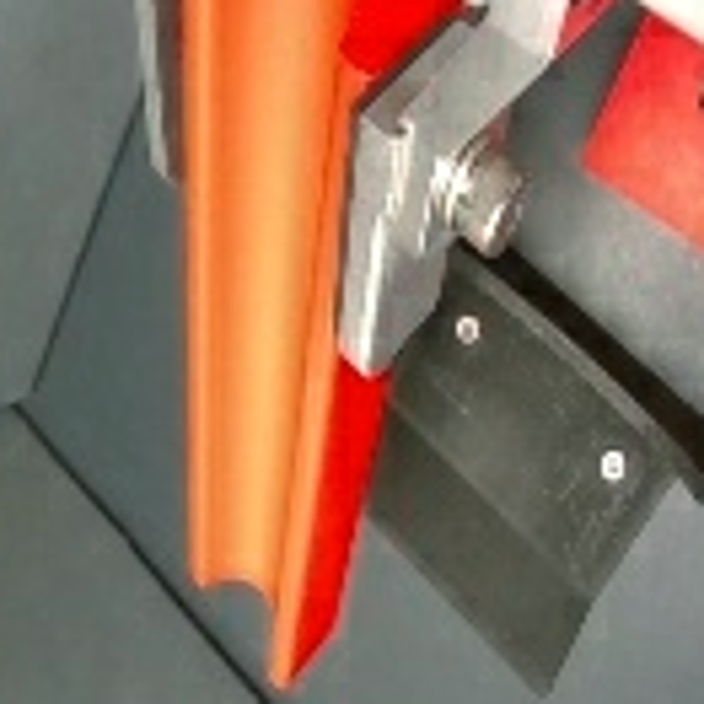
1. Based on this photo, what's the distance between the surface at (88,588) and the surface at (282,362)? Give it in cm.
Approximately 32.3 centimeters.
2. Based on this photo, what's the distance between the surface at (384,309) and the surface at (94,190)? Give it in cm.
Approximately 35.3 centimeters.
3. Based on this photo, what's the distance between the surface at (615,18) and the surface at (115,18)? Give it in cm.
Approximately 23.1 centimeters.
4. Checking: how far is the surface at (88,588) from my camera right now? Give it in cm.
Approximately 45.9 centimeters.
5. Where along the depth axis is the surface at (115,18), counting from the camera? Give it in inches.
Approximately 16.2 inches.
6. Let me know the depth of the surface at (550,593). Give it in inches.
Approximately 15.1 inches.
